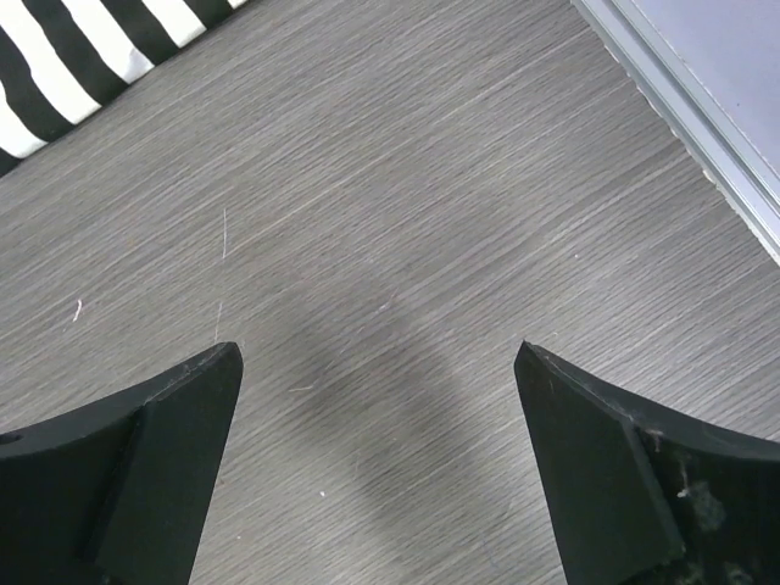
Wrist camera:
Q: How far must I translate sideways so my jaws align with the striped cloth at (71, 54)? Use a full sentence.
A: The lateral move that lines the hand up with the striped cloth is 6.9 inches to the left.
